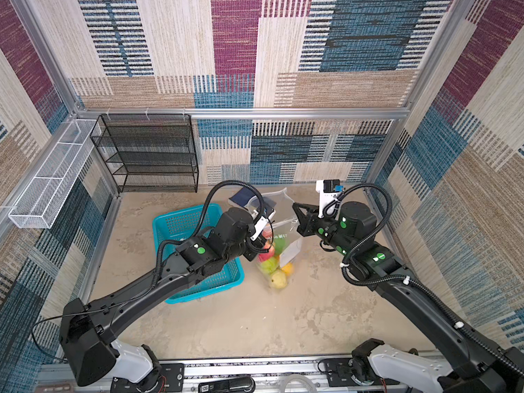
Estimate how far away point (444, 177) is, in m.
0.814
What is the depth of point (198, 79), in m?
0.878
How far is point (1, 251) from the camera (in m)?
0.652
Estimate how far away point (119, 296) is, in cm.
44.2
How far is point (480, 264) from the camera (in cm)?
70.3
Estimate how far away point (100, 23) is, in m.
0.745
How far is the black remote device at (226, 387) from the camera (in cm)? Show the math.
True size ≈ 15.5 cm
Edges: (198, 390), (255, 384)
Apparent size = √((255 - 198)² + (390 - 384)²) = 57 px
Focal length ≈ 260 px
Depth = focal length × true size / apparent size = 260 × 15.5 / 57 = 70.7 cm
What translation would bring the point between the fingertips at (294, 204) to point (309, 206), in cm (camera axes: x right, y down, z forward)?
2.1, 0.6, -6.9
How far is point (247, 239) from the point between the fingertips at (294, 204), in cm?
18.6
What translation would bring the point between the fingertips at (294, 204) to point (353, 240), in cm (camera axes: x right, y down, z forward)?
8.1, 7.9, -17.8
